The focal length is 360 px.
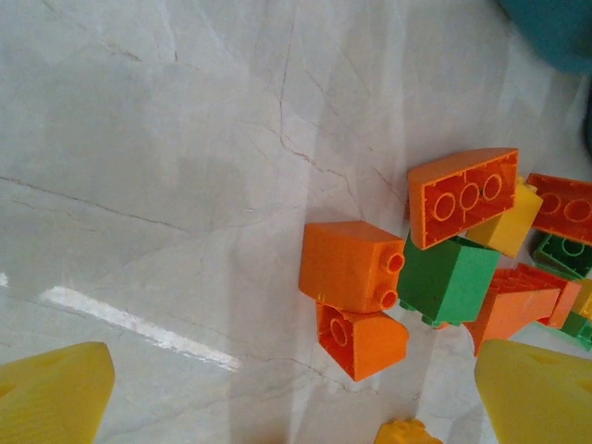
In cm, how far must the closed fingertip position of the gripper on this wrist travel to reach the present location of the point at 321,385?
11.2

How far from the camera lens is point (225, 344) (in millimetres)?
157

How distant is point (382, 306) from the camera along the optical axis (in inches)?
5.78

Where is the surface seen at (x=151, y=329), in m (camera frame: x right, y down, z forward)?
(-0.054, 0.041, 0.140)

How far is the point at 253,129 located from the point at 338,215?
2.17 inches

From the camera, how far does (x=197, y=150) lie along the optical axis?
0.129m

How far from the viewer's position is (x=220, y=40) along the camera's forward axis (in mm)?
122

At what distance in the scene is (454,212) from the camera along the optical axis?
0.173 m

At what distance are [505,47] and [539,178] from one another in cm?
8.4

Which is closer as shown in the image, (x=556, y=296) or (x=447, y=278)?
(x=447, y=278)

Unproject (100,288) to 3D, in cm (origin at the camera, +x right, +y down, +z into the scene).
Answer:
(-6.7, 2.3, 12.7)

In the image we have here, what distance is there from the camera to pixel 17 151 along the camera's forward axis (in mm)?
105

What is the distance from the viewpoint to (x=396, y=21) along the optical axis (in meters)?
0.150

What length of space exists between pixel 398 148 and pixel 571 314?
17.9 centimetres

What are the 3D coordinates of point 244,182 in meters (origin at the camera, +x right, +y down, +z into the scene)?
(-0.018, -0.016, 0.140)

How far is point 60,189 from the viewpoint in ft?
0.371

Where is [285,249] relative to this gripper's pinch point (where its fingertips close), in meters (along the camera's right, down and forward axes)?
(-0.003, -0.024, 0.065)

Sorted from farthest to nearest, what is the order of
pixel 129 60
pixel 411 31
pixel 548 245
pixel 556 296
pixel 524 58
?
1. pixel 548 245
2. pixel 556 296
3. pixel 524 58
4. pixel 411 31
5. pixel 129 60

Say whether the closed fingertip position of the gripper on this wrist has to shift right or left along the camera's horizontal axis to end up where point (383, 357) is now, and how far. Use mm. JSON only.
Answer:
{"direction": "right", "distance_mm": 40}

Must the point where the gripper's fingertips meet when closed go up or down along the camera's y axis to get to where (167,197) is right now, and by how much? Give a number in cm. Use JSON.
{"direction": "up", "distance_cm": 4.4}

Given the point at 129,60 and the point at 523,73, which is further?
the point at 523,73

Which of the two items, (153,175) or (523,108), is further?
(523,108)

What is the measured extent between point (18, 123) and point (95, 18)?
0.038m

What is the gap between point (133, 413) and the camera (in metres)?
0.147

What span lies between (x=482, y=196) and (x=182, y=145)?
0.460 feet

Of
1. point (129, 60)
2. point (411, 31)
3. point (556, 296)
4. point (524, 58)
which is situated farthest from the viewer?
point (556, 296)

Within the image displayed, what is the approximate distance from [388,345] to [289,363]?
50 millimetres
